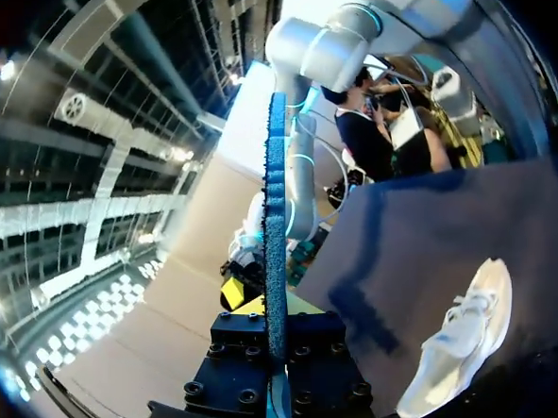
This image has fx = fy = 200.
> Work out how far point (333, 243) is from the camera's viewpoint.
0.91 m
> What's nearer the camera in this picture, point (268, 277) or point (138, 242)?
point (268, 277)
> If I'm looking through this camera, how far away is point (131, 242)?
6.33 m
> Determine whether point (237, 57) is located at a distance greater than 10 m from the camera.
nope
> Need to know the nearer one: point (119, 226) or point (417, 205).
point (417, 205)
> Work out how far point (138, 242) is from point (119, 226).
1.62 m
> How far is point (131, 242) located from point (417, 205)?
8.69 m
